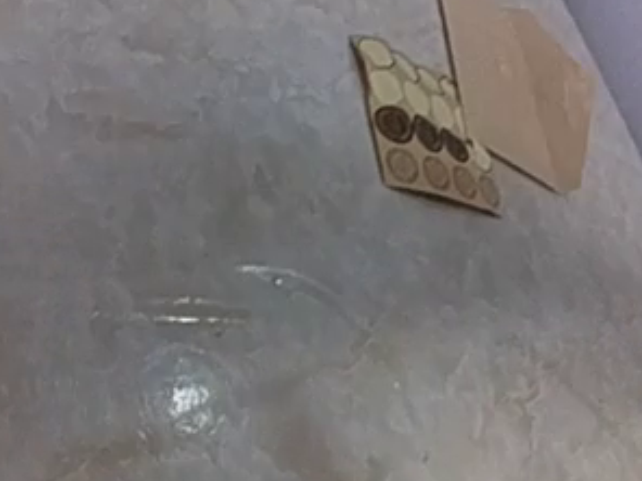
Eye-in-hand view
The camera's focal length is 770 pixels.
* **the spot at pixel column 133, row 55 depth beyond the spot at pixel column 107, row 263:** 5.9 centimeters.
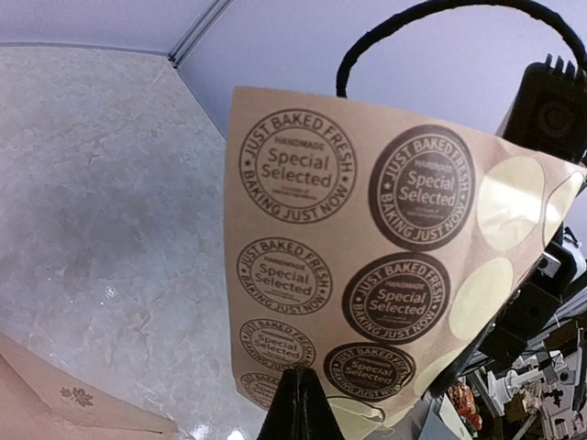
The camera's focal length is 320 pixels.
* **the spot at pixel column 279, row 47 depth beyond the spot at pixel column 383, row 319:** 55.2 centimeters.
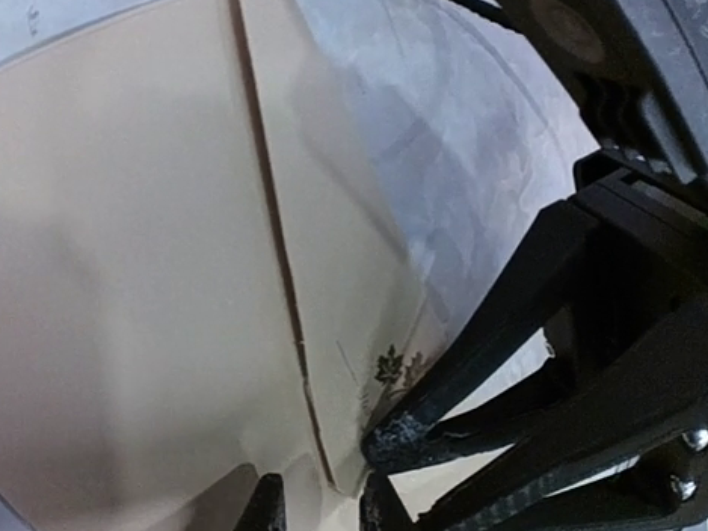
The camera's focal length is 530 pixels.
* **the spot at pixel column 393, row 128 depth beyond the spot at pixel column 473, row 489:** 4.9 centimeters.
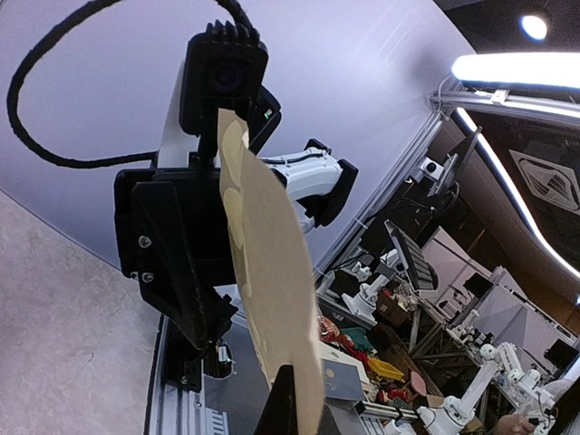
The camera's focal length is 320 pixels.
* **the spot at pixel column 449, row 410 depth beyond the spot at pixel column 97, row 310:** 28.8 centimeters.
